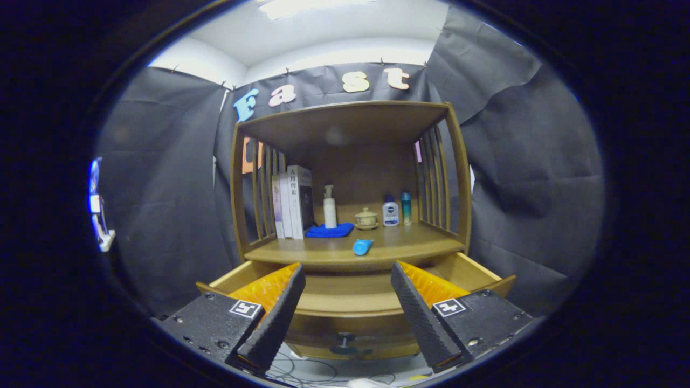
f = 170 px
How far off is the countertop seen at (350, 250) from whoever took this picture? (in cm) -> 38.0 cm.
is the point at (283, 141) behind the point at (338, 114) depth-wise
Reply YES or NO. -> YES.
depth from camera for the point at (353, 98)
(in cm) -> 96.5 cm.
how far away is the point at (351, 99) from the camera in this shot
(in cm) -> 96.6 cm.
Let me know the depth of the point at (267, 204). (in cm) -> 54.0 cm.
